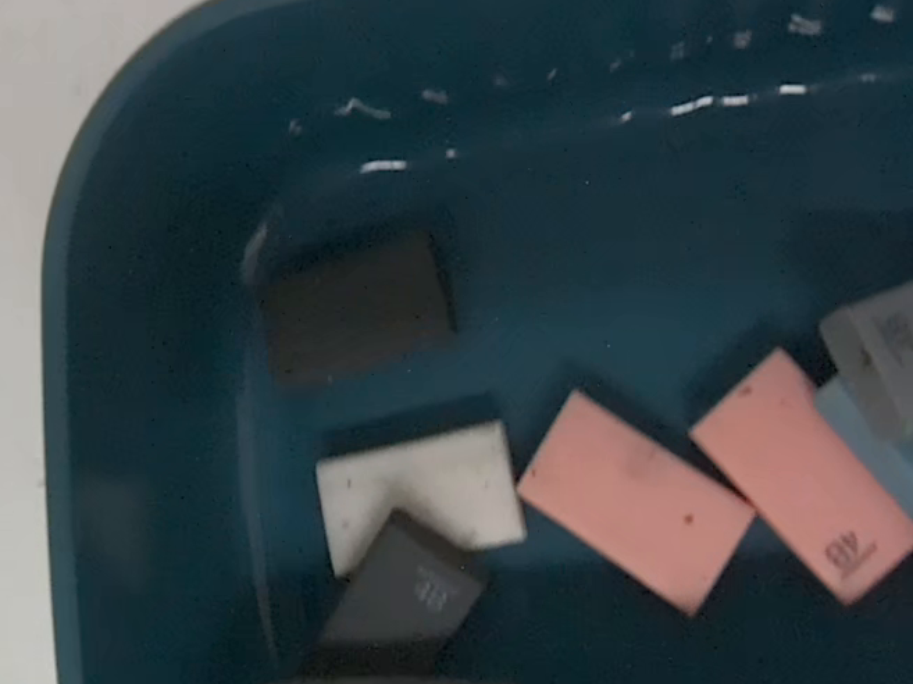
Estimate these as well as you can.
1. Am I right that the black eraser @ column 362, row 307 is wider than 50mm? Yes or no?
no
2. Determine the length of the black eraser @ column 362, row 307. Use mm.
44mm
